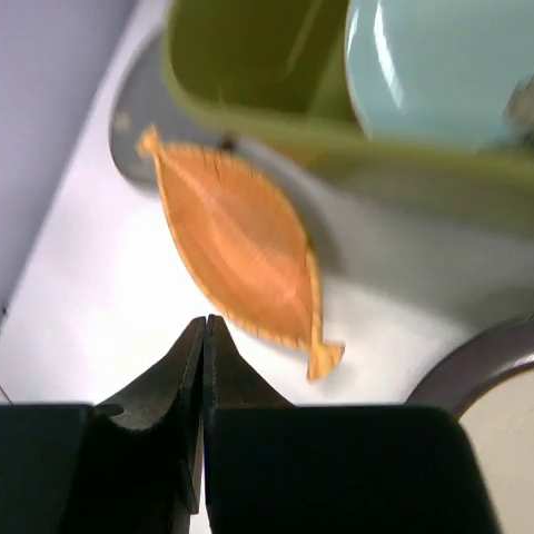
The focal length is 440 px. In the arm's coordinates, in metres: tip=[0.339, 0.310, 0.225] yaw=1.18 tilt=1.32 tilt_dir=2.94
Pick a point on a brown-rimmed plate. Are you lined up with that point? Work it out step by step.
Brown-rimmed plate: at (508, 383)
Going straight down, the gripper lands at: (389, 384)
Error right in the picture: about 0.069 m
Error up in the picture: about -0.007 m
Picture right, in the arm's axes = (cos(yaw), sin(yaw)) = (cos(1.18), sin(1.18)) = (0.381, 0.925)
Picture up, in the arm's axes = (-sin(yaw), cos(yaw)) = (-0.925, 0.381)
Move = error right * picture right + error up * picture up = 0.069 * (0.381, 0.925) + (-0.007) * (-0.925, 0.381) = (0.033, 0.061) m
Target = tip + move = (0.339, 0.310) + (0.033, 0.061) = (0.372, 0.371) m
Length of the move = sqrt(0.033^2 + 0.061^2) = 0.069 m
Lined up (within 0.02 m)? 0.069 >= 0.02, so no
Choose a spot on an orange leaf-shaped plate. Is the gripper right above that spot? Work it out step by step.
Orange leaf-shaped plate: at (245, 249)
Going straight down, the gripper lands at: (389, 384)
Error right in the picture: about -0.097 m
Error up in the picture: about 0.117 m
Picture right, in the arm's axes = (cos(yaw), sin(yaw)) = (cos(1.18), sin(1.18)) = (0.381, 0.925)
Picture up, in the arm's axes = (-sin(yaw), cos(yaw)) = (-0.925, 0.381)
Move = error right * picture right + error up * picture up = -0.097 * (0.381, 0.925) + 0.117 * (-0.925, 0.381) = (-0.145, -0.045) m
Target = tip + move = (0.339, 0.310) + (-0.145, -0.045) = (0.194, 0.265) m
Length of the move = sqrt((-0.145)^2 + (-0.045)^2) = 0.152 m
Lined up (within 0.02 m)? 0.152 >= 0.02, so no
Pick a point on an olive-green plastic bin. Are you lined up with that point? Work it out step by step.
Olive-green plastic bin: at (255, 67)
Going straight down, the gripper lands at: (389, 384)
Error right in the picture: about -0.028 m
Error up in the picture: about 0.208 m
Picture right, in the arm's axes = (cos(yaw), sin(yaw)) = (cos(1.18), sin(1.18)) = (0.381, 0.925)
Picture up, in the arm's axes = (-sin(yaw), cos(yaw)) = (-0.925, 0.381)
Move = error right * picture right + error up * picture up = -0.028 * (0.381, 0.925) + 0.208 * (-0.925, 0.381) = (-0.203, 0.053) m
Target = tip + move = (0.339, 0.310) + (-0.203, 0.053) = (0.136, 0.363) m
Length of the move = sqrt((-0.203)^2 + 0.053^2) = 0.210 m
Lined up (within 0.02 m)? 0.210 >= 0.02, so no
